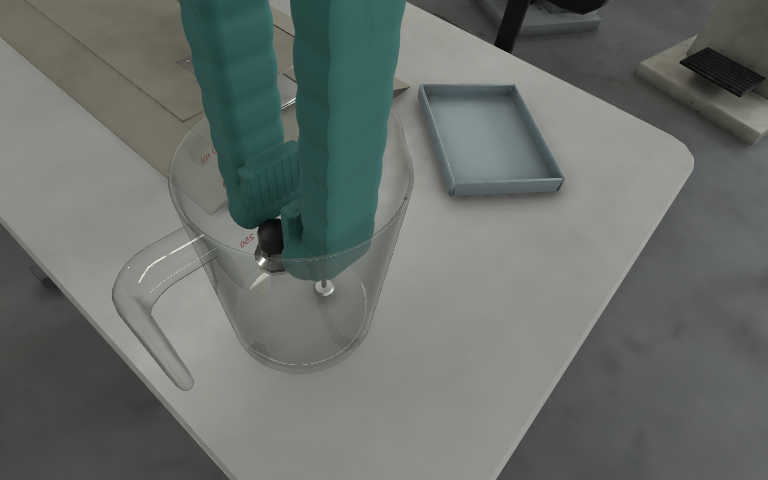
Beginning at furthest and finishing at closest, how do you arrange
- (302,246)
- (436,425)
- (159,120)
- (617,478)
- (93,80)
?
(617,478), (93,80), (159,120), (436,425), (302,246)

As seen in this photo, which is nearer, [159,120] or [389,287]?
[389,287]

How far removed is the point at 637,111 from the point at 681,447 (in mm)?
1310

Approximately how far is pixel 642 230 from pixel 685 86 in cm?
188.8

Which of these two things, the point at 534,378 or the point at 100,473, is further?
the point at 100,473

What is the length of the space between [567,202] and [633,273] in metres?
1.09

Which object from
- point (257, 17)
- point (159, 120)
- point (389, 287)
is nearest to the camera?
point (257, 17)

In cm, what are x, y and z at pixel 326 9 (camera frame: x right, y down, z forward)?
(-1.6, -6.4, 13.3)

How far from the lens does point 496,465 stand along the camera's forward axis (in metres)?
0.30

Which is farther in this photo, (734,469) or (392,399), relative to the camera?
(734,469)

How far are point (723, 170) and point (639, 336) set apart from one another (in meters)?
0.88

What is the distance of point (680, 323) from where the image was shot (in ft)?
4.25

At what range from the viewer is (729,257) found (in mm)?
1464

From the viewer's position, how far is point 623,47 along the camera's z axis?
2.20 metres

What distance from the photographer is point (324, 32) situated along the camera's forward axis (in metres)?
0.14

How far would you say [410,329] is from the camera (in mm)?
352

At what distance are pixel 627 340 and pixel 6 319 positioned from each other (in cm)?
151.8

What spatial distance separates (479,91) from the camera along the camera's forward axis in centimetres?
53.1

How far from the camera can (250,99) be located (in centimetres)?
22.4

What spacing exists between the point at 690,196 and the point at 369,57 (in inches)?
70.65

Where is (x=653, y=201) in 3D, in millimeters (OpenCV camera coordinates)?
(261, -37, 463)

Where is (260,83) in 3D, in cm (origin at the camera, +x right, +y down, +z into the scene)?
(-5.7, -7.2, 22.1)

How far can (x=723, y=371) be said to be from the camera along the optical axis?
4.001 ft
